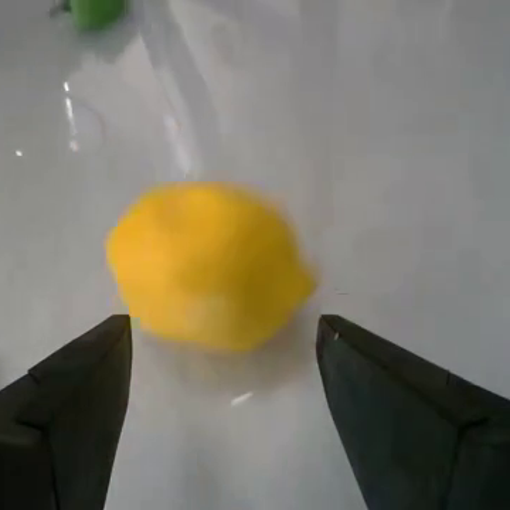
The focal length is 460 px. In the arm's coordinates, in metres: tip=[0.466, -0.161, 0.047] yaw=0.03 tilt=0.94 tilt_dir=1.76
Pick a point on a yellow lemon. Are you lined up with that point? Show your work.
Yellow lemon: pixel (210, 265)
Going straight down, the gripper lands at: (254, 399)
Offset right in the picture ≈ -0.005 m
Offset up in the picture ≈ 0.023 m
Picture right, in the arm's axes = (cos(yaw), sin(yaw)) = (cos(0.03), sin(0.03)) = (1.000, 0.030)
Picture up, in the arm's axes = (-sin(yaw), cos(yaw)) = (-0.030, 1.000)
Move = offset right * picture right + offset up * picture up = -0.005 * (1.000, 0.030) + 0.023 * (-0.030, 1.000) = (-0.006, 0.023) m
Target = tip + move = (0.466, -0.161) + (-0.006, 0.023) = (0.460, -0.138) m
Distance to move = sqrt((-0.006)^2 + 0.023^2) = 0.024 m
Lined up (within 0.02 m)? 0.024 >= 0.02, so no
